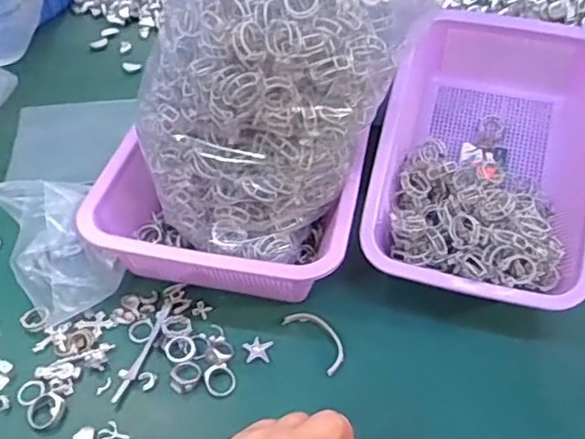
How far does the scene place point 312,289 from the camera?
549 mm

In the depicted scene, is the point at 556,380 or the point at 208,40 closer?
the point at 208,40

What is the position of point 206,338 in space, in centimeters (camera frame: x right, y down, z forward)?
(-7.3, 10.0, 50.9)

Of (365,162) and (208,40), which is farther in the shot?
(365,162)

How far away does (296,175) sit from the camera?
0.46 meters

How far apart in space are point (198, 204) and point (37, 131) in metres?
0.32

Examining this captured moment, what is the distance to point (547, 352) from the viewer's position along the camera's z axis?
1.659ft

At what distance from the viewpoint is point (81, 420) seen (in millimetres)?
460

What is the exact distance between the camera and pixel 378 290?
542 mm

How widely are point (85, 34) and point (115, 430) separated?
612 mm

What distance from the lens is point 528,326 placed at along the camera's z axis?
1.695 feet

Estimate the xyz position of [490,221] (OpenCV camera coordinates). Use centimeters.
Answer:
(17.0, 0.2, 51.4)

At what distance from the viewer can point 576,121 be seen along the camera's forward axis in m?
0.56

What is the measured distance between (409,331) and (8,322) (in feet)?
1.13

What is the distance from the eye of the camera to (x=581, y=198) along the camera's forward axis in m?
0.52

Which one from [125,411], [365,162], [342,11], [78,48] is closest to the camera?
[342,11]

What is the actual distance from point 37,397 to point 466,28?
503mm

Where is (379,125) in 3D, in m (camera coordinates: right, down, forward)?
(0.078, -0.084, 0.538)

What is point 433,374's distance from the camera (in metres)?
0.49

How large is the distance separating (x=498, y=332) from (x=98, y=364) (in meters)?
0.34

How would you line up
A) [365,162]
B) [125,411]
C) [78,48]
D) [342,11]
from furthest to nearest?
1. [78,48]
2. [365,162]
3. [125,411]
4. [342,11]

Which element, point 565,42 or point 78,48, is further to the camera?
point 78,48

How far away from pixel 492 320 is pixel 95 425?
1.095 ft
